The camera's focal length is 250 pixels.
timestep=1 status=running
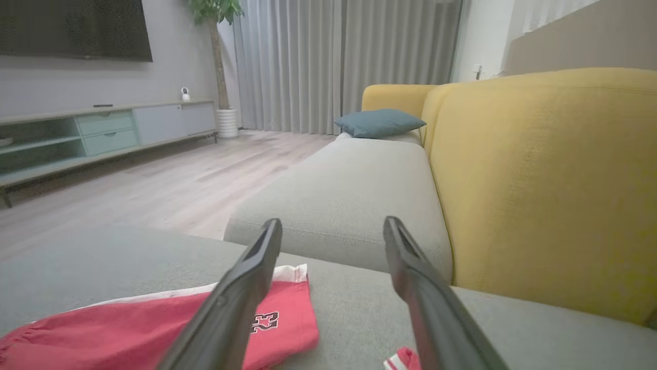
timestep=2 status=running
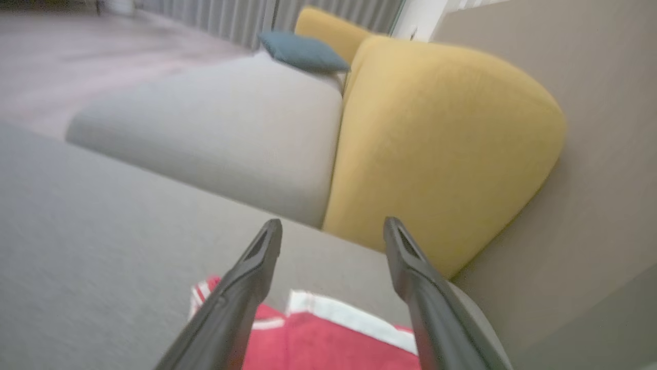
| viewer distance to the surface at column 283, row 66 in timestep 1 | 12 feet. |
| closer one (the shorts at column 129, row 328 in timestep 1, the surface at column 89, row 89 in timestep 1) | The shorts at column 129, row 328 in timestep 1. |
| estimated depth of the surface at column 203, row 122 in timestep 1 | 9 feet. |
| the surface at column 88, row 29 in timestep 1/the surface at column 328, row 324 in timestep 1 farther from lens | The surface at column 88, row 29 in timestep 1. |
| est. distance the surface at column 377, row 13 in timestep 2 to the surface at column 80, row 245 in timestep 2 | 12 feet. |
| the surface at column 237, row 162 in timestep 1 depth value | 8 feet. |
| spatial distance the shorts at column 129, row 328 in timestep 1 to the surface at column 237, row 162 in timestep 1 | 7 feet. |
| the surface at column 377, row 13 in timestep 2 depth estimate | 10 feet. |
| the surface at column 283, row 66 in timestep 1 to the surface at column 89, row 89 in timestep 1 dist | 8 feet. |
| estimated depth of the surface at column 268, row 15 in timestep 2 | 10 feet. |
